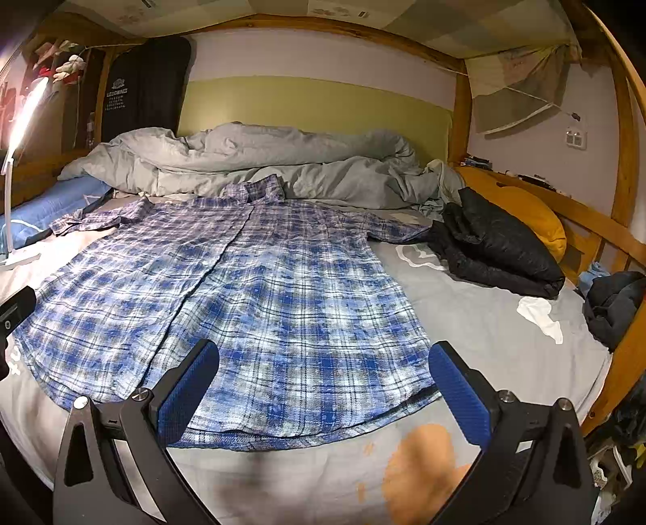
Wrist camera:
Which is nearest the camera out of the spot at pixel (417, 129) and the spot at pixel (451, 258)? The spot at pixel (451, 258).
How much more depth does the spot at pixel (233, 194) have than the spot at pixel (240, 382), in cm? 55 cm.
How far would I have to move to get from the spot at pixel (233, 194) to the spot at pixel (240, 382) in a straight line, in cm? 67 cm.
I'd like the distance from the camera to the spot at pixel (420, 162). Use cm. 120 cm.
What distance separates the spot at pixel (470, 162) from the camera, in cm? 105 cm.
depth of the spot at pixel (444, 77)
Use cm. 97 cm.
